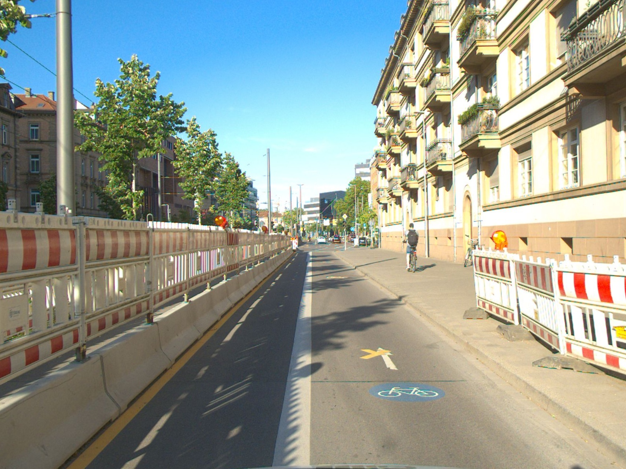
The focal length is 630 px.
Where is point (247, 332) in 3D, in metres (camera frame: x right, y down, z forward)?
(-1.00, 1.42, 9.68)

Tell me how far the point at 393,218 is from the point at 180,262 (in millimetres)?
47347

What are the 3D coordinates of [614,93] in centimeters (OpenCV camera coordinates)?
(665, -296, 1370)

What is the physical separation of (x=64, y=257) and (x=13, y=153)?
208 feet

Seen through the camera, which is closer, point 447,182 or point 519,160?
point 519,160

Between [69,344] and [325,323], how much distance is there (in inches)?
244

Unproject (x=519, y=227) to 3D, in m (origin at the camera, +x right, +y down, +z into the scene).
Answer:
(6.77, -0.23, 20.50)

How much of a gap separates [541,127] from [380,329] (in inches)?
434

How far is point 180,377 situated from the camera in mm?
6739

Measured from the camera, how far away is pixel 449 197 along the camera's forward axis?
106 ft

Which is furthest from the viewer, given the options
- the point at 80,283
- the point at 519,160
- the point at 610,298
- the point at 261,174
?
the point at 261,174

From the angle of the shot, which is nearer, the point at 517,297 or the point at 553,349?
the point at 553,349

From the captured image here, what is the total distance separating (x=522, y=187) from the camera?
20.9 meters

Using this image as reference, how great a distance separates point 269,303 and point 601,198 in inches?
315

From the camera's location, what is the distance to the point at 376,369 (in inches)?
280

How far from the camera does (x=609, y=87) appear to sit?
1391 centimetres

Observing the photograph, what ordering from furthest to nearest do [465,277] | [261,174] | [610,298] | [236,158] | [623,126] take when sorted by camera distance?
[261,174] → [236,158] → [465,277] → [623,126] → [610,298]

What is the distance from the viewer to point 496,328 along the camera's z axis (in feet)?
30.1

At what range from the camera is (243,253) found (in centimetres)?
1695

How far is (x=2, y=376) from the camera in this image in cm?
365

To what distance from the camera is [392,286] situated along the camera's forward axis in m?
17.3

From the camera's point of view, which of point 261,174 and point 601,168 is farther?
point 261,174

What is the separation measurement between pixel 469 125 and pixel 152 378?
19898 mm
